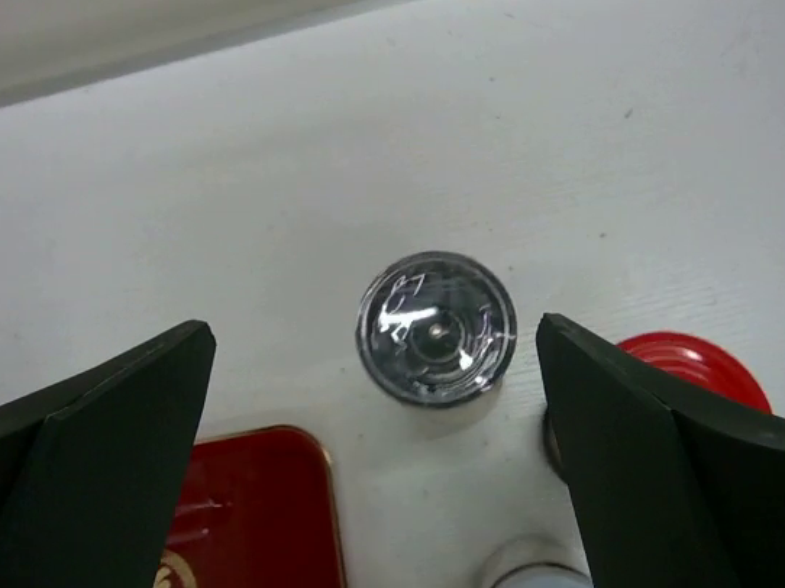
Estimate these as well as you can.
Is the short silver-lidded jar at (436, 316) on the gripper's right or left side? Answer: Easy: right.
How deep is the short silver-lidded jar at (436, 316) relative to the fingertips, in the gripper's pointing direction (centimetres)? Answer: Something like 4.4 cm.
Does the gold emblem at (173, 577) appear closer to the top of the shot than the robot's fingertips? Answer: No.
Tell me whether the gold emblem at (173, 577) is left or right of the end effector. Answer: Left!
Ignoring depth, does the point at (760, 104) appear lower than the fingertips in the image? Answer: No.
